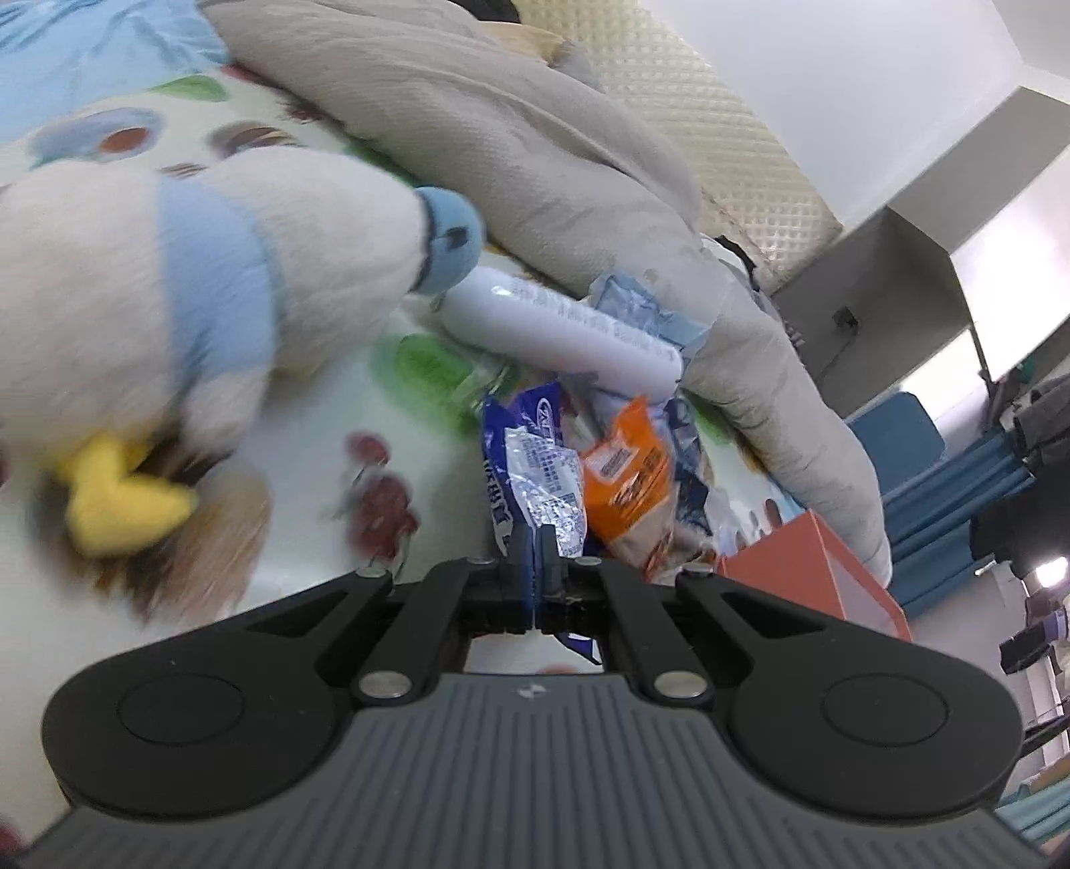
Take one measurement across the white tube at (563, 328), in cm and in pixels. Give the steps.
Actual size ≈ 5.6 cm
Edges: (549, 371), (573, 300)
Size in pixels = sqrt((573 - 549)^2 + (371 - 300)^2) = 75 px
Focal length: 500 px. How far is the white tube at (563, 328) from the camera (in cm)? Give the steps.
Distance = focal length * actual size / size in pixels = 500 * 5.6 / 75 = 37.3 cm
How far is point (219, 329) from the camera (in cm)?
12.9
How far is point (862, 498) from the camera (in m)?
0.735
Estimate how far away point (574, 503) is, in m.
0.191
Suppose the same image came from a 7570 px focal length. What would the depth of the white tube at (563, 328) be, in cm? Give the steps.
Distance = focal length * actual size / size in pixels = 7570 * 5.6 / 75 = 565.2 cm
